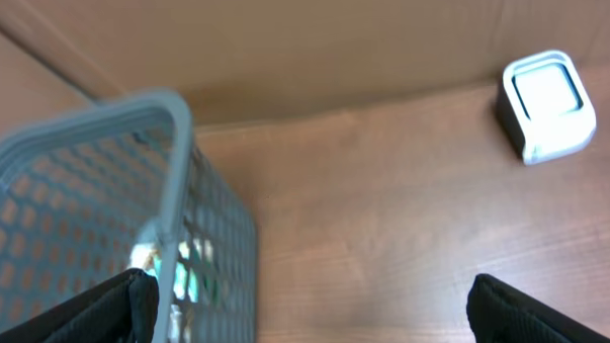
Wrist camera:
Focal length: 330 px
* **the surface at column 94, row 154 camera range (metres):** 0.430
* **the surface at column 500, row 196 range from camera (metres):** 0.474
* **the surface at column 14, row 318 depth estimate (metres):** 0.389
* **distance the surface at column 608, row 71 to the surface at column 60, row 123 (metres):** 0.786
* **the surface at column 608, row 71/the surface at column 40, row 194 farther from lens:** surface at column 608, row 71
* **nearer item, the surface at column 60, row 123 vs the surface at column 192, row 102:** surface at column 60, row 123
